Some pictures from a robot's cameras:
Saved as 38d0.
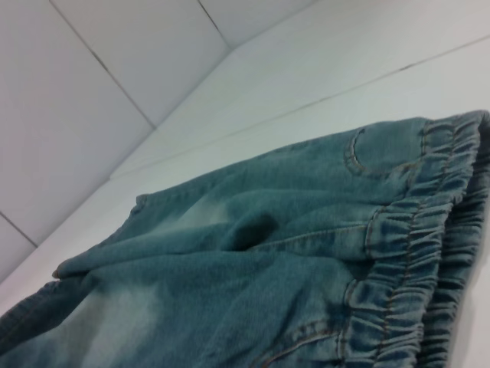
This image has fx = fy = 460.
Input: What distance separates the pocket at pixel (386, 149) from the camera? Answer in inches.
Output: 13.2 in.
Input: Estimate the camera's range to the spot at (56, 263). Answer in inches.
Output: 28.8 in.
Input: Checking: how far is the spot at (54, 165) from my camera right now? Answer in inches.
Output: 37.4 in.
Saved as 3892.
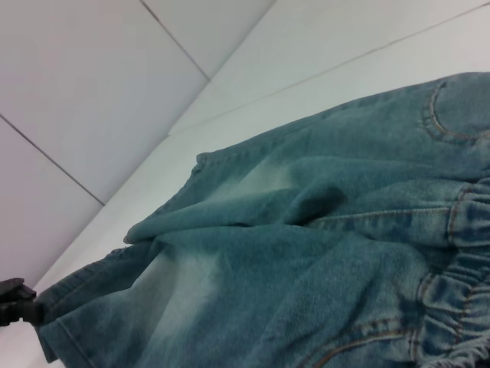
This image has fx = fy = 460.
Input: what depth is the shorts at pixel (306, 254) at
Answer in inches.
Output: 11.6 in.
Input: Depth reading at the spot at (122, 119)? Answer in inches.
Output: 38.1 in.
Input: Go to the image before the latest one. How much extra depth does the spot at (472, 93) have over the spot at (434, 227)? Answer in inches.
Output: 6.0 in.
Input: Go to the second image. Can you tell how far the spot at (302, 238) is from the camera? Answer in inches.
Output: 12.0 in.
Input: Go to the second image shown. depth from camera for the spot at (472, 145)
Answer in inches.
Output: 10.6 in.
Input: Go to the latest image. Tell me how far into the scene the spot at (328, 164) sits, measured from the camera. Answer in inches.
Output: 13.4 in.
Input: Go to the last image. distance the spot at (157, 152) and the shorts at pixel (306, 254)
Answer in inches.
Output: 27.7 in.
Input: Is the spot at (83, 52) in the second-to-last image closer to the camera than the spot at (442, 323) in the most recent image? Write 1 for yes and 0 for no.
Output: 0
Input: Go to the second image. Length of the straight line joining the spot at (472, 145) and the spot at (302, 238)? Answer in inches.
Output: 4.5 in.
